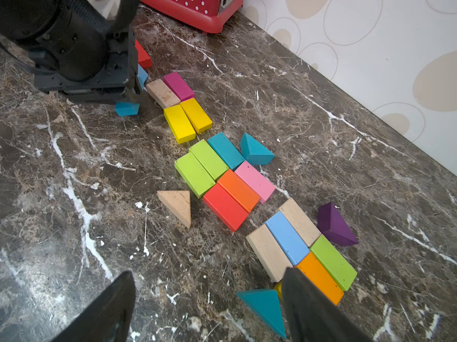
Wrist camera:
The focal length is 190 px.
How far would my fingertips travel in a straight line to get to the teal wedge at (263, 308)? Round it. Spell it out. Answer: six inches
